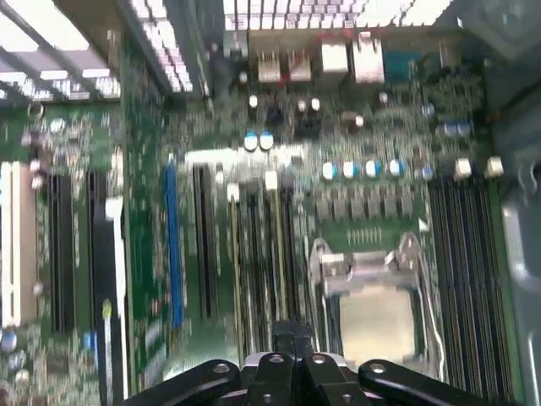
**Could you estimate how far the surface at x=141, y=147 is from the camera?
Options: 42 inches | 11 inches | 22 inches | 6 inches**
6 inches

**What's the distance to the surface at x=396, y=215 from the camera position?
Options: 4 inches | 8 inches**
8 inches

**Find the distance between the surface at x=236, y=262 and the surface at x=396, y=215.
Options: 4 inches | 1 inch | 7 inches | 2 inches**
4 inches

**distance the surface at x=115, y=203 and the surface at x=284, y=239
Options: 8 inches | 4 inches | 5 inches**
4 inches

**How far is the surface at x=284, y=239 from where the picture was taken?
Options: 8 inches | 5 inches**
8 inches

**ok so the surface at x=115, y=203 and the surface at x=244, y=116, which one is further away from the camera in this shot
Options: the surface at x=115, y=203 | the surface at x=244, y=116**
the surface at x=244, y=116

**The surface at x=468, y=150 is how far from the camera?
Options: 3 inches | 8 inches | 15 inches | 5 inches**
8 inches

